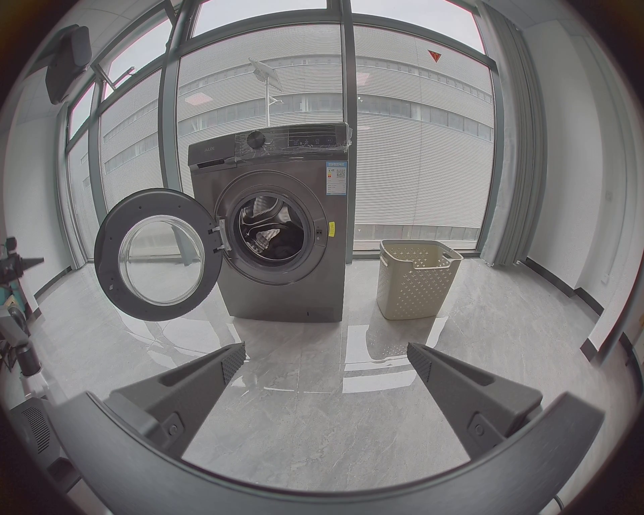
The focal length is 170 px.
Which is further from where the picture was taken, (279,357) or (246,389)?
(279,357)

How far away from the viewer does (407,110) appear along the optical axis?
3.108 ft

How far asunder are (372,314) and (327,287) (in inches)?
13.38

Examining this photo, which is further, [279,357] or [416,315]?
[416,315]

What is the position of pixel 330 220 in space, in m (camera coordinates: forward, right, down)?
(0.599, 0.025, -0.128)

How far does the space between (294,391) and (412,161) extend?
1568 mm

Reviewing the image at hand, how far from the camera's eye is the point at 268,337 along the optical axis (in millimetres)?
746

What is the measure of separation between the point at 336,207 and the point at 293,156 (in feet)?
0.726

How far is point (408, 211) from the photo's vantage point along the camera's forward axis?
132.7cm

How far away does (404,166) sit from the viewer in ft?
3.785

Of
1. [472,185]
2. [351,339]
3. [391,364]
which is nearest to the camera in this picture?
[391,364]

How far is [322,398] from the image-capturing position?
49.8 centimetres

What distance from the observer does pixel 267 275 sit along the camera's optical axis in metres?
0.711

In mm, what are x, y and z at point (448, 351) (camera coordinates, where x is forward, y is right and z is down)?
(615, 567, 428)

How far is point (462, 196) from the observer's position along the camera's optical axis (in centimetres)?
126.2

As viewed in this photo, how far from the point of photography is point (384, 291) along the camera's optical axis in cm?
81.0

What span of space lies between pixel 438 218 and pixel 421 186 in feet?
1.160

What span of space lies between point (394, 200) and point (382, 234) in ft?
0.983

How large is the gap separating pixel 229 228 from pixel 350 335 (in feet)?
2.291

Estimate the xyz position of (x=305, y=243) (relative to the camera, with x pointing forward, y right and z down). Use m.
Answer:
(0.646, -0.066, -0.048)

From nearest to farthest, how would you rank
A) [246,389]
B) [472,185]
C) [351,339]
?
[246,389] → [351,339] → [472,185]

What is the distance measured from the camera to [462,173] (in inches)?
45.63

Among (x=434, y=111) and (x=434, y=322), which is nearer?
(x=434, y=322)
